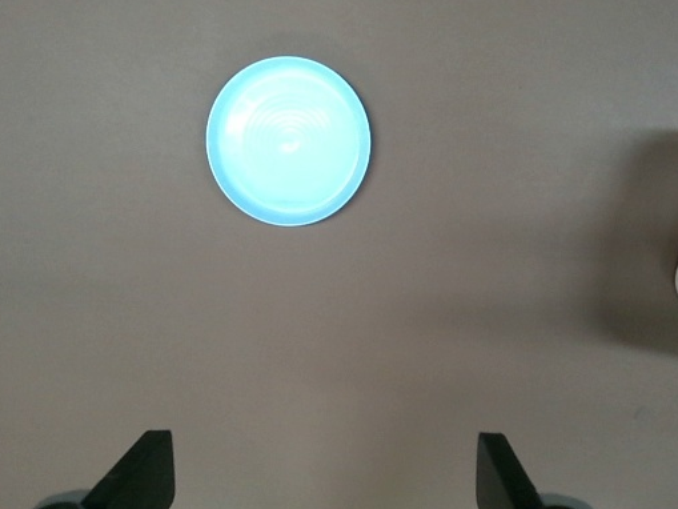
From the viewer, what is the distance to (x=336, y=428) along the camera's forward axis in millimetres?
657

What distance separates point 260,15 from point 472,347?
454 mm

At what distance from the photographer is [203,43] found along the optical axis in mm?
588

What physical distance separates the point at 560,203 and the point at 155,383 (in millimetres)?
546

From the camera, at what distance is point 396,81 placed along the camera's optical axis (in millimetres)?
577

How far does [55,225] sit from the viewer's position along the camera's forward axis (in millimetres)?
641

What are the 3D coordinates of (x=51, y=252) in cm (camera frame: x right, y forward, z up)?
(-35.5, 64.7, 0.2)

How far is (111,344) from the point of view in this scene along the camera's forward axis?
66.2 centimetres

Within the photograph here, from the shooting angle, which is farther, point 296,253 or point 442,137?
point 296,253

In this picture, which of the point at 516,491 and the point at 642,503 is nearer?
the point at 516,491

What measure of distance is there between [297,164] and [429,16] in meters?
0.216

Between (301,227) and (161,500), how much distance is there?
1.584 feet

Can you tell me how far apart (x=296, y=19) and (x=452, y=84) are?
187 millimetres

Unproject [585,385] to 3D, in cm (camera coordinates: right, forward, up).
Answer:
(30.4, 61.9, -16.2)

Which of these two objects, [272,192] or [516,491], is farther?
[272,192]

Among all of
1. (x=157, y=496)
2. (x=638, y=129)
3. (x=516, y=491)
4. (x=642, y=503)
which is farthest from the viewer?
(x=642, y=503)

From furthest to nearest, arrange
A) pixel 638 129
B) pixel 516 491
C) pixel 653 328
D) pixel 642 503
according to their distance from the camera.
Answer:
pixel 642 503
pixel 653 328
pixel 638 129
pixel 516 491

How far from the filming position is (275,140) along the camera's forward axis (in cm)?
59.2

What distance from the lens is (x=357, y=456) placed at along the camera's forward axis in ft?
2.168

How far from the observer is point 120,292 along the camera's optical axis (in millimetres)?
649

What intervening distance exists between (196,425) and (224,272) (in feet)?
0.690

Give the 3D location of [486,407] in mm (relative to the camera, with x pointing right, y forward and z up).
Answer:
(185, 634, -191)

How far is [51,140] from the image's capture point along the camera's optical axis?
0.623m
